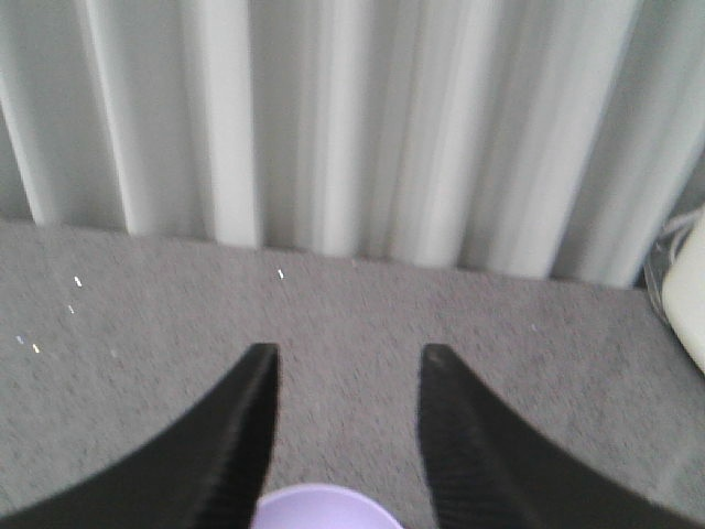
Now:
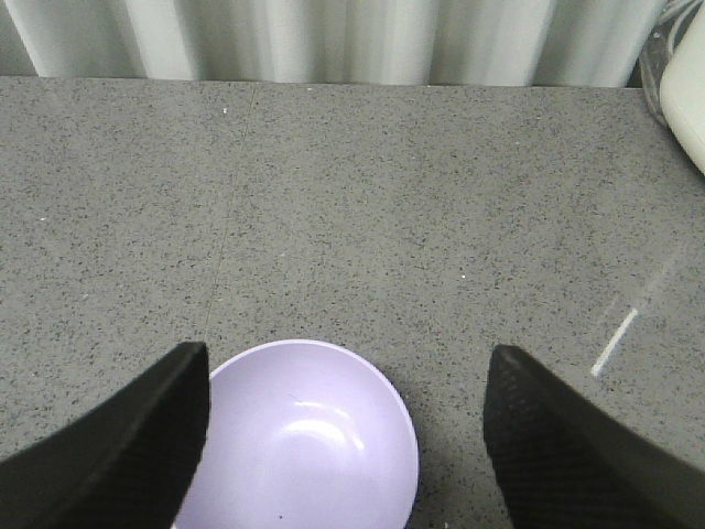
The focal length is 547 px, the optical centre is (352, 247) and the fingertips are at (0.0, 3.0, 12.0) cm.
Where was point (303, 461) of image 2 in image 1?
out of view
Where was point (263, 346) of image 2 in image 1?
[293, 490]
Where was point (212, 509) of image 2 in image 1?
out of view
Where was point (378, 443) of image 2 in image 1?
out of view
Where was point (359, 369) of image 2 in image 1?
[381, 521]
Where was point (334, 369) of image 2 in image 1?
[358, 520]
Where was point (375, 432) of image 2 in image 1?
out of view
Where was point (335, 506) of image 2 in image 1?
out of view
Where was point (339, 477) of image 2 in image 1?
out of view
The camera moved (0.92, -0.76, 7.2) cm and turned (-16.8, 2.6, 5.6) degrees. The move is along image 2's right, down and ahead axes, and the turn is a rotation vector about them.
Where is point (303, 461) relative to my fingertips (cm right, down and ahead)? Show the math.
In image 1: out of view, so can't triangulate
Depth ≈ 33.5 cm
Right of the camera = (x - centre x) × depth / focal length = (303 - 352) × 33.5 / 547 = -3.0 cm
Down from the camera = (y - centre y) × depth / focal length = (461 - 247) × 33.5 / 547 = 13.1 cm
From the fingertips = (right, down, depth) - fingertips = (-3.0, 13.1, 33.5) - (0.0, 3.0, 12.0) = (-3.0, 10.1, 21.5) cm
If I closed now, would that point be between the fingertips? no
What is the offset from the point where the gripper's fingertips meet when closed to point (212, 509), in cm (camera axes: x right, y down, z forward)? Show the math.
In image 1: out of view, so can't triangulate
Depth ≈ 29.8 cm
Right of the camera = (x - centre x) × depth / focal length = (212 - 352) × 29.8 / 547 = -7.6 cm
Down from the camera = (y - centre y) × depth / focal length = (509 - 247) × 29.8 / 547 = 14.3 cm
From the fingertips = (right, down, depth) - fingertips = (-7.6, 14.3, 29.8) - (0.0, 3.0, 12.0) = (-7.6, 11.3, 17.8) cm
If I closed now, would that point be between the fingertips? no
